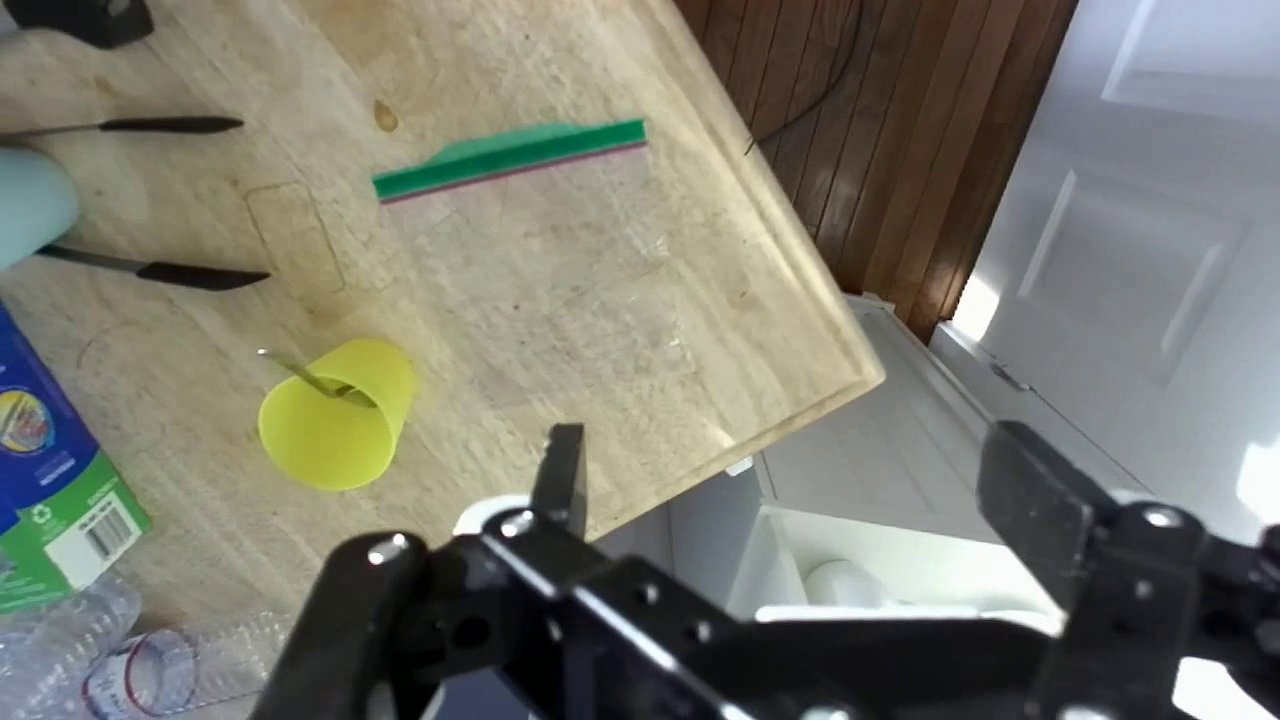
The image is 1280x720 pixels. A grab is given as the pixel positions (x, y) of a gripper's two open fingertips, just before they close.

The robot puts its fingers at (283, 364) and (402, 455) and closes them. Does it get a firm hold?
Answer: Yes

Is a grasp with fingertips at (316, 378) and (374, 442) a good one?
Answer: No

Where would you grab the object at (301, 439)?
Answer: [[278, 367], [408, 451]]

